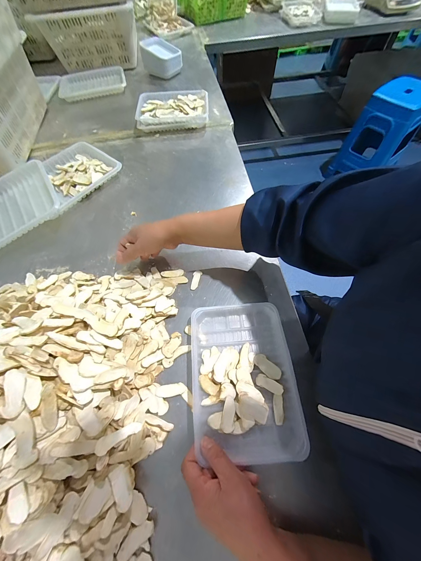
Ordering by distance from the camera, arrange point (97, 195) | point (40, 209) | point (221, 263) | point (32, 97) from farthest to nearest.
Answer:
point (32, 97) > point (97, 195) > point (40, 209) > point (221, 263)

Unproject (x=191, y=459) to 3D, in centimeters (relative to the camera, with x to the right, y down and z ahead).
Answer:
(-2.7, 24.8, 29.3)

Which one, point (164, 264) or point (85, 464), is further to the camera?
point (164, 264)

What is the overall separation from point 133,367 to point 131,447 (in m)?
0.108

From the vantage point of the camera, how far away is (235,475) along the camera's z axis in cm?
27.0

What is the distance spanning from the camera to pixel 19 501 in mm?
241

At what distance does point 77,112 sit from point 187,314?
3.183 ft

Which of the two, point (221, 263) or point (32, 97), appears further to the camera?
point (32, 97)

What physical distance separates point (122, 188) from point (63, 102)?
651mm

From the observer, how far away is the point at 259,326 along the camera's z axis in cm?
39.8

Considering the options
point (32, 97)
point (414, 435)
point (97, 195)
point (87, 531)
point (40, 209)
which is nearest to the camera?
point (414, 435)

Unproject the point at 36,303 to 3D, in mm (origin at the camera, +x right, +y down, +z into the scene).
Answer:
(-324, 42, 395)

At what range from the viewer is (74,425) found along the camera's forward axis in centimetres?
28.2

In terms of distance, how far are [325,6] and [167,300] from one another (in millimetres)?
1954

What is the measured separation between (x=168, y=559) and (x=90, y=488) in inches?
5.34

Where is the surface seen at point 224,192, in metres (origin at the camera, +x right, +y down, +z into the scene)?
(0.039, -0.240, 0.577)

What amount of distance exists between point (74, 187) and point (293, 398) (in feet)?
2.368

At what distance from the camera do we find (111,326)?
33.1 cm

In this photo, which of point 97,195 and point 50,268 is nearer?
point 50,268

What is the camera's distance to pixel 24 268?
0.494 metres

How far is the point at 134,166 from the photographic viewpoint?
644 mm

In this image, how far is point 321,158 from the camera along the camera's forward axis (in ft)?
6.245

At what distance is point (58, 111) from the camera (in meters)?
0.836
